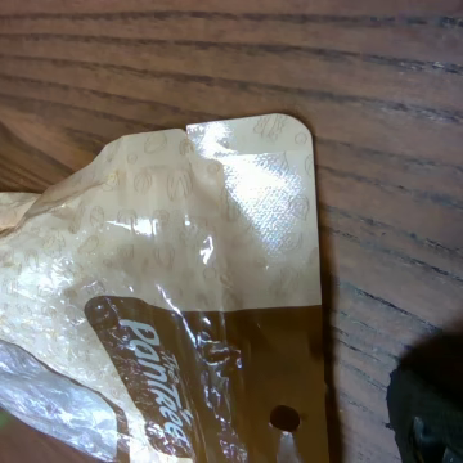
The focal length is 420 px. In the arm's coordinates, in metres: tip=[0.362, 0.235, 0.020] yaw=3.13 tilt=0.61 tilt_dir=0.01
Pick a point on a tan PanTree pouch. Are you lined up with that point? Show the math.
Tan PanTree pouch: pixel (142, 277)
Where the gripper would land, going straight down: (231, 341)
Offset right in the image ~ -0.024 m
Offset up in the image ~ 0.014 m
Image right, in the arm's axes = (cos(yaw), sin(yaw)) = (cos(3.13), sin(3.13)) = (-1.000, 0.012)
Image up, in the arm's axes = (-sin(yaw), cos(yaw)) = (-0.012, -1.000)
Move = offset right * image right + offset up * image up = -0.024 * (-1.000, 0.012) + 0.014 * (-0.012, -1.000) = (0.024, -0.014) m
Target = tip + move = (0.362, 0.235) + (0.024, -0.014) = (0.386, 0.221) m
Length of the move = sqrt(0.024**2 + (-0.014)**2) = 0.028 m
Lined up (within 0.02 m)? 0.028 >= 0.02, so no
